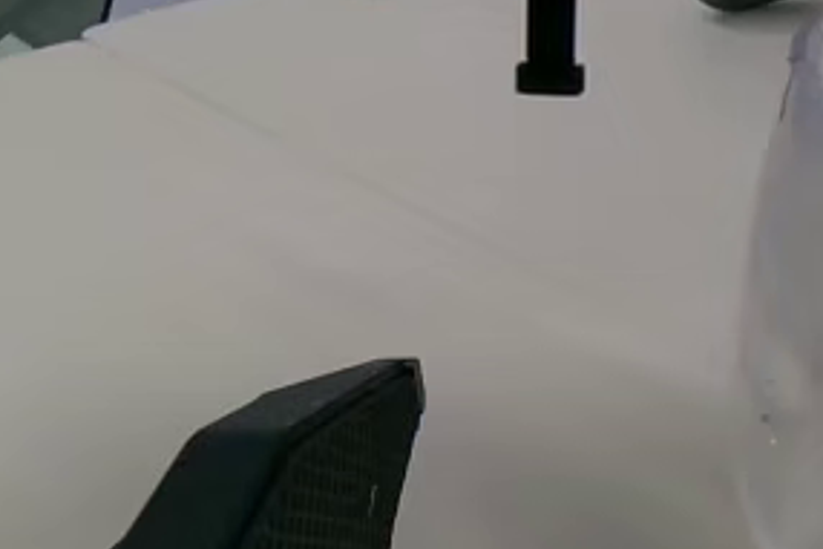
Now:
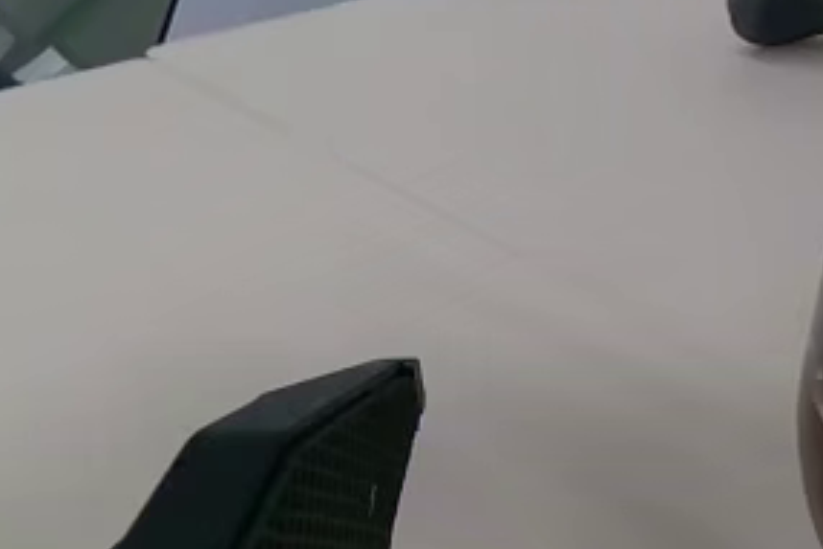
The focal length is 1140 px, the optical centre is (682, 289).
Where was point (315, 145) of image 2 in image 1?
[259, 132]
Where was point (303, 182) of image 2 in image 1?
[246, 172]
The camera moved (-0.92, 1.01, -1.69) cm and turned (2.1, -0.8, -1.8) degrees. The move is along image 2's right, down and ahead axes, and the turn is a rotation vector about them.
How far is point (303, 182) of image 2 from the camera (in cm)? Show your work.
In image 1: (246, 172)
Lens distortion: small
With the camera's turn undone = (246, 172) rotated by (-2.1, 0.8, 1.8) degrees = (269, 201)
Parallax in x = 269 - 303 = -34 px
Pixels from centre = 269 - 682 = -413 px
Depth = (focal length * move right - pixels from centre * move ahead) / parallax = (1140 * (-0.92) - (-413) * (-1.69)) / (-34) = (-1048.8 - 697.97) / (-34) = -1746.77 / (-34) = 51.4 cm
